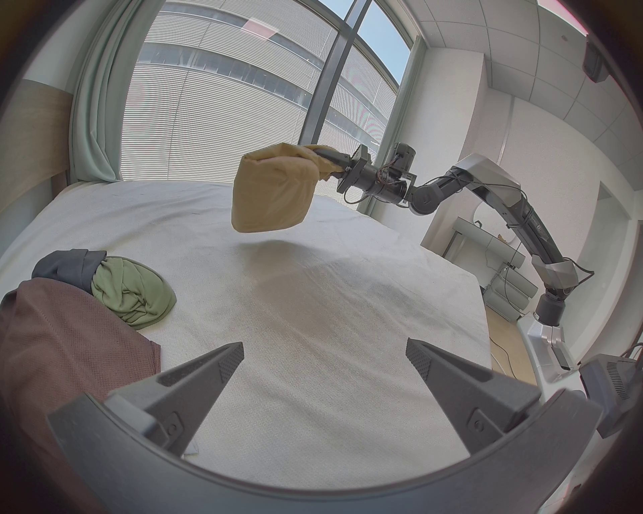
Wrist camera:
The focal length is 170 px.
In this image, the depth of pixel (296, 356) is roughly 21 centimetres.
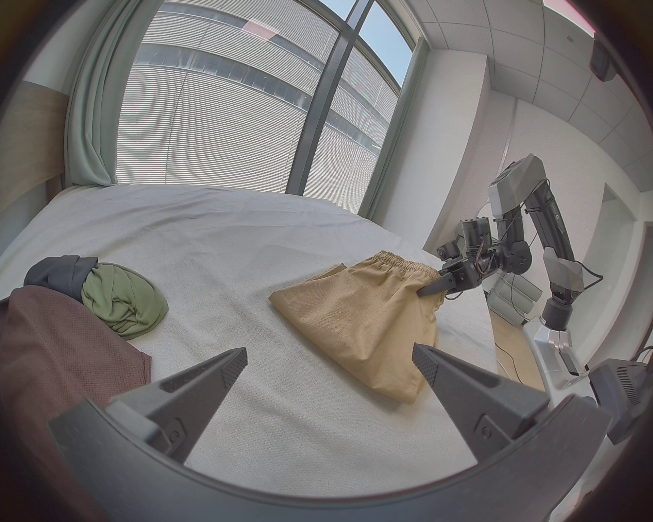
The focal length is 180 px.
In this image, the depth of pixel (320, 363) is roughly 21 centimetres.
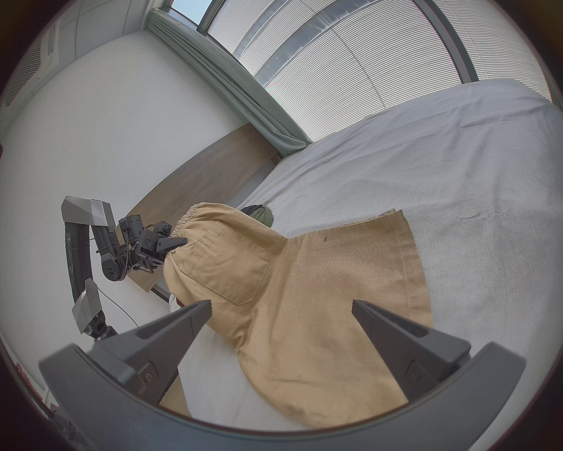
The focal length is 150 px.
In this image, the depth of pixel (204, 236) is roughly 25 centimetres.
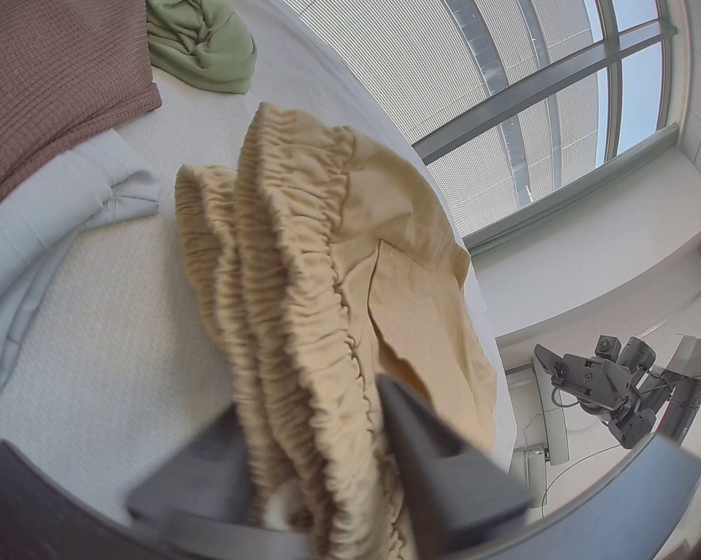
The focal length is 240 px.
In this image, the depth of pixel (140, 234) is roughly 6 centimetres.
